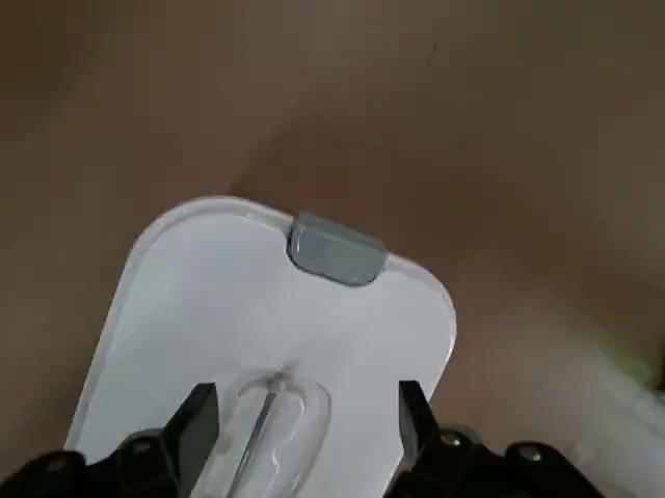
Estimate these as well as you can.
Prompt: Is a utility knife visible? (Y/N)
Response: N

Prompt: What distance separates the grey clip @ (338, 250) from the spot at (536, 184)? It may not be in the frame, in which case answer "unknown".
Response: My estimate is 0.30 m.

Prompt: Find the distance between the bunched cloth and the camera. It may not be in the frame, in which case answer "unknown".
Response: unknown

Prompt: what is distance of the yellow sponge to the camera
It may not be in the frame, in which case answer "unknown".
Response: unknown

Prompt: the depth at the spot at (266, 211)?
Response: Roughly 0.25 m from the viewpoint.

